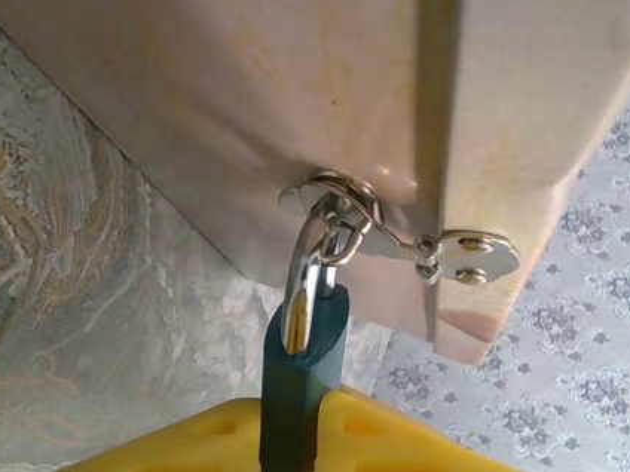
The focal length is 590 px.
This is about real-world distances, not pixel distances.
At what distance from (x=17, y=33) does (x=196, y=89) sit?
0.03 m

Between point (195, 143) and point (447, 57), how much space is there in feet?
0.19

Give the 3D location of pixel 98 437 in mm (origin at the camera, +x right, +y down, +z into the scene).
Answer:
(-56, 52, 150)

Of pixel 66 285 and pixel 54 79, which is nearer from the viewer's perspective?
pixel 54 79

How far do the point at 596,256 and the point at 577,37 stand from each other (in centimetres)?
69.1

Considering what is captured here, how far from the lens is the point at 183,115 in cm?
9.4

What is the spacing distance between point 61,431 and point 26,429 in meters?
0.01

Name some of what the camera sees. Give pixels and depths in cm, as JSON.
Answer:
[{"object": "padlock", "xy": [299, 367], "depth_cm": 8.1}]

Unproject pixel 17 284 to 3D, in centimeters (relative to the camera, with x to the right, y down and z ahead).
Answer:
(-5.6, 0.9, 10.7)

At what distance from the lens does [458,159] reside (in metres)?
0.07

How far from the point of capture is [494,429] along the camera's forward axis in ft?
2.17

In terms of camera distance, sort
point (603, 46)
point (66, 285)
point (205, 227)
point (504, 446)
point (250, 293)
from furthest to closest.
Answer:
point (504, 446) > point (250, 293) > point (205, 227) > point (66, 285) > point (603, 46)

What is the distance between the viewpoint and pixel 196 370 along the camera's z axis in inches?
7.70

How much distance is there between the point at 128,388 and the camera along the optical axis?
15.7 cm

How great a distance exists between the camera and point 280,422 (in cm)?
8.4

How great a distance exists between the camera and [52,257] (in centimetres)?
11.4

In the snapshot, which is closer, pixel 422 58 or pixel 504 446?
pixel 422 58

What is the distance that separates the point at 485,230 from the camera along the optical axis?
83 mm
